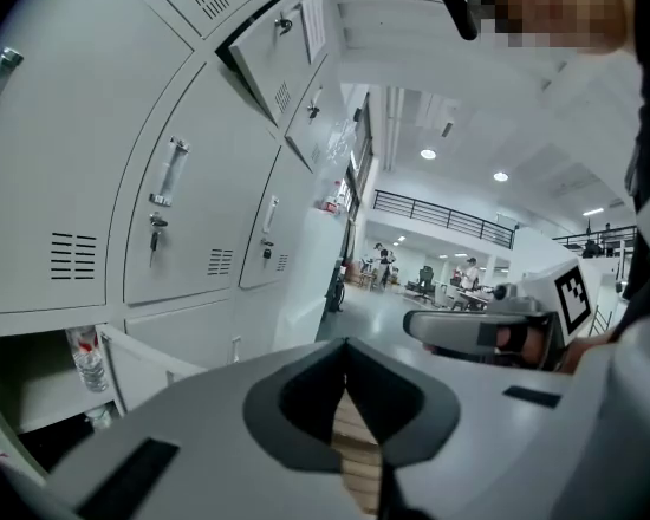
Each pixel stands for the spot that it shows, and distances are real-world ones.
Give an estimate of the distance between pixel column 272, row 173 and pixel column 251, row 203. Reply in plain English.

The straight-line distance between pixel column 272, row 173 and pixel column 251, row 203 is 0.114 meters.

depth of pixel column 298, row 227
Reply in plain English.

Seen from the camera, pixel column 298, row 227 lies at a depth of 0.730 meters.

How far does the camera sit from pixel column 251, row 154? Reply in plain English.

Relative to the camera, pixel column 251, row 154 sits at a depth of 0.371 meters.

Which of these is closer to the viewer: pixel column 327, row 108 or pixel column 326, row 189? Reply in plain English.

Of pixel column 327, row 108 and pixel column 326, row 189, the lower depth value goes to pixel column 327, row 108.

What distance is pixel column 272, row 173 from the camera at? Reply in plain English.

Measured from the camera, pixel column 272, row 173 is 0.467 meters away.

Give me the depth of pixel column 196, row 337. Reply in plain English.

Pixel column 196, row 337 appears at a camera distance of 0.370 meters.

